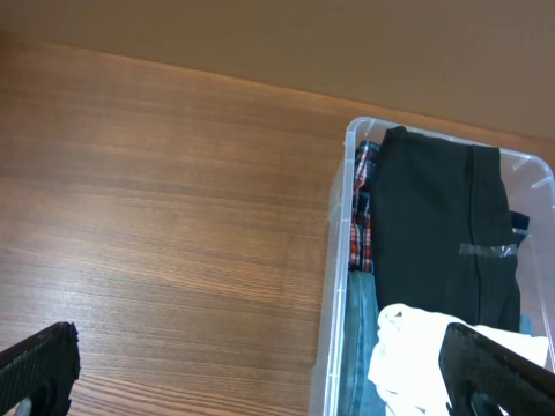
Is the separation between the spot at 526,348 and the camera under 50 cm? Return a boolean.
true
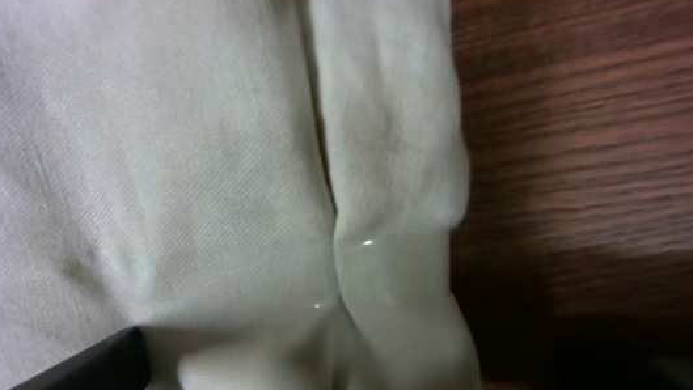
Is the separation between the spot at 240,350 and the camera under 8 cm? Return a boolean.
false
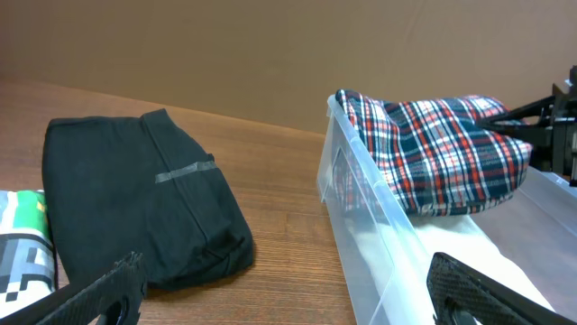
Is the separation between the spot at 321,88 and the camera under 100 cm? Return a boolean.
true
